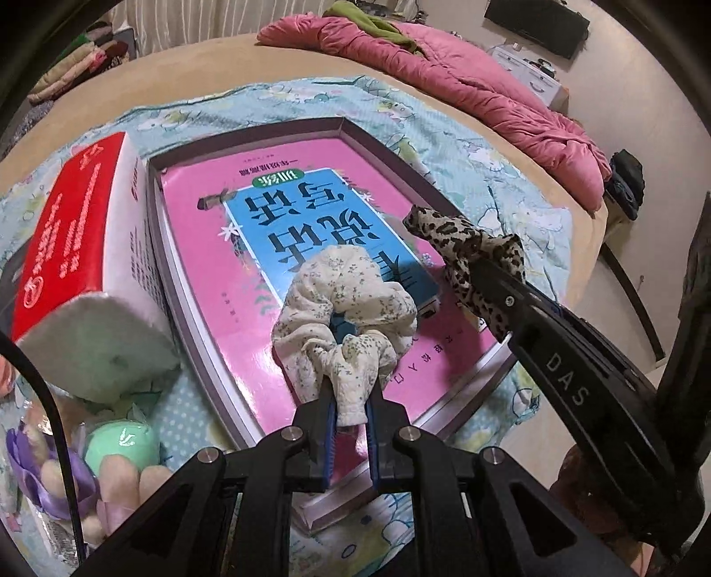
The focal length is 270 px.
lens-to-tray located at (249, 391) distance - 138 millimeters
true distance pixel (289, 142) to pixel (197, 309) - 211 millimeters
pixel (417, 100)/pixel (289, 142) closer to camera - Pixel (289, 142)
